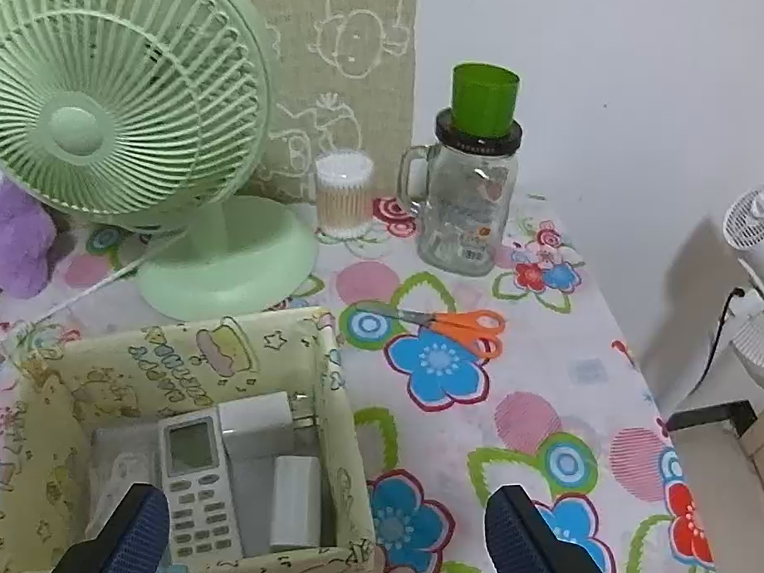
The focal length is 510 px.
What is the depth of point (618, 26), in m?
0.389
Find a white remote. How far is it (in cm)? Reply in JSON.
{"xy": [193, 462], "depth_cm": 31.9}
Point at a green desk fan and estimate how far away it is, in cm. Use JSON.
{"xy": [119, 65], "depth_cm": 21.6}
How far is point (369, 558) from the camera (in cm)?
22.0
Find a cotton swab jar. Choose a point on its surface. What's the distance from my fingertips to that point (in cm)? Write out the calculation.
Where the fingertips would meet: pixel (330, 499), depth ≈ 12.9 cm
Cotton swab jar: pixel (345, 173), depth ≈ 44.9 cm
Ahead = object depth − fingertip depth = 44.9 − 12.9 = 32.0 cm
Right of the fingertips ≈ 1.7 cm
Down from the fingertips ≈ -20.6 cm
Total distance = √(ahead² + right² + down²) = √(32.0² + 1.7² + (-20.6)²) = 38.1 cm
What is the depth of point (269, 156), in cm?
51.2
